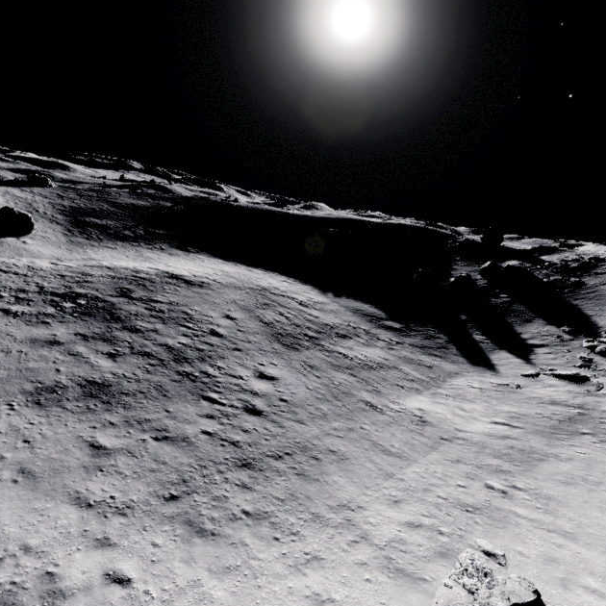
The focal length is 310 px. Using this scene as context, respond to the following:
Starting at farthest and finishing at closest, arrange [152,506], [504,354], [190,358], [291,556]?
[504,354]
[190,358]
[152,506]
[291,556]

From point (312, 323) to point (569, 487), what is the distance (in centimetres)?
1844

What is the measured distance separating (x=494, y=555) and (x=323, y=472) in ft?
19.1

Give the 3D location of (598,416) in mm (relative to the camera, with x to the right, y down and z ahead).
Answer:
(15667, 6069, 16174)

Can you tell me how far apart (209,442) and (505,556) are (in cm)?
1065

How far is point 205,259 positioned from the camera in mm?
41845

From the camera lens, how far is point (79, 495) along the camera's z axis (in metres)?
9.48

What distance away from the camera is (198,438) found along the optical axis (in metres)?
12.6

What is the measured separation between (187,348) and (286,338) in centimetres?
710

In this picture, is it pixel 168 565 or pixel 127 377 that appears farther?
pixel 127 377

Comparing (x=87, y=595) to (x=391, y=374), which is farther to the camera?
(x=391, y=374)

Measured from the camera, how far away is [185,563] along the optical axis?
8182mm

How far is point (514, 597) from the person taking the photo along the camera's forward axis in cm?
774

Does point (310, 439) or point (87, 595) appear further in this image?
point (310, 439)

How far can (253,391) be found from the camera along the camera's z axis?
16.4 m

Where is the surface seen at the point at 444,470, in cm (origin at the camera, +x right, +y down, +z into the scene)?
(601, 714, 1296)

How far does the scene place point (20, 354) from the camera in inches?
609

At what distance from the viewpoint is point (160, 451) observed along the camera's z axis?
38.2 feet

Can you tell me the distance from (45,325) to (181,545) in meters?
16.3

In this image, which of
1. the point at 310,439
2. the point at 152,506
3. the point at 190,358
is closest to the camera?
the point at 152,506

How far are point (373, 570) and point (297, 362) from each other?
40.7ft

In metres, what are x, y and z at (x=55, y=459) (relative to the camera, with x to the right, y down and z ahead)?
(-8.45, 5.35, 10.50)

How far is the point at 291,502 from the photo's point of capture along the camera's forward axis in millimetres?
10572
